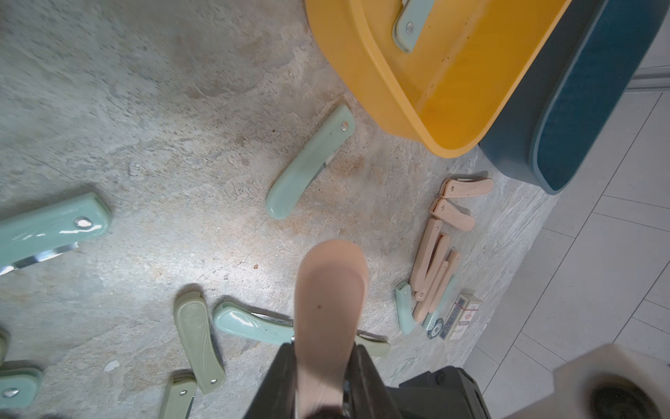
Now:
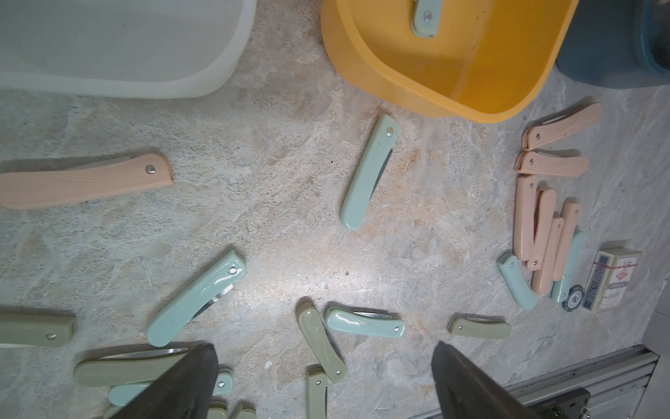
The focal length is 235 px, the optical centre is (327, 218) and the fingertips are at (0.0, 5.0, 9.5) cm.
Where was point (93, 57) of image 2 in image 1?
out of view
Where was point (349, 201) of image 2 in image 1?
[281, 185]
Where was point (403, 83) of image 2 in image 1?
[383, 71]
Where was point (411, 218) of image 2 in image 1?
[338, 225]
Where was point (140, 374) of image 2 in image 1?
out of view
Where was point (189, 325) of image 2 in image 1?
out of view
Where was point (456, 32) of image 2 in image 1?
[423, 63]
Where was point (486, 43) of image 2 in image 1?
[442, 87]
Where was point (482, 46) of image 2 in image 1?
[439, 88]
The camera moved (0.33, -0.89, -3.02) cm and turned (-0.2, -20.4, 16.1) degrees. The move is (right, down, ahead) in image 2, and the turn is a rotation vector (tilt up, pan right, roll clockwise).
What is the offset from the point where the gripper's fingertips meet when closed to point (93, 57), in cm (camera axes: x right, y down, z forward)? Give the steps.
Same point in image 1: out of view, so can't triangulate
Depth ~ 14.1 cm
Right of the camera ~ -14.0 cm
Down from the camera ~ -9.1 cm
From the fingertips = (right, down, depth) - fingertips = (-14.0, -9.1, 14.1) - (0.0, 5.0, 9.5) = (-14.0, -14.1, 4.6) cm
Is that point where the fingertips would close? no
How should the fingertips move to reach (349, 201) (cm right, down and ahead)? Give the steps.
Same point in image 1: (281, 185)
Lens distortion: small
Corrected for the turn = (281, 185) rotated by (0.2, 20.4, -16.1) degrees = (357, 187)
Disparity in y = 187 - 201 = -14 px
Pixels from centre = 187 - 218 = -31 px
Depth = (focal length * move down - pixels from centre * move ahead) / disparity = (235 * (-0.89) - (-31) * (-3.02)) / (-14) = (-209.15 - 93.62) / (-14) = -302.77 / (-14) = 21.6 cm
Right of the camera = (x - centre x) * depth / focal length = (349 - 327) * 21.6 / 235 = 2.0 cm
Down from the camera = (y - centre y) * depth / focal length = (201 - 218) * 21.6 / 235 = -1.6 cm
From the fingertips = (right, down, depth) - fingertips = (2.0, -1.6, 21.6) - (0.0, 5.0, 9.5) = (2.0, -6.6, 12.1) cm
Is that point where the fingertips would close? no
